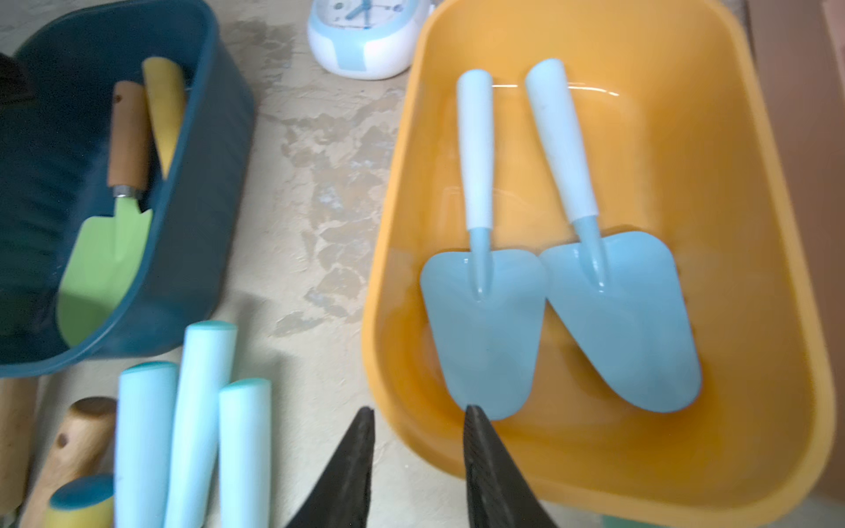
Query: Shift needed to aim at the yellow bin at <732, 229>, excluding any forward motion? Measure in cm.
Result: Right by 14.4 cm / up by 3.9 cm
Query: How far must the end effector move forward until its tips are level with the yellow bin at <732, 229>? Measure in cm.
Result: About 6.7 cm
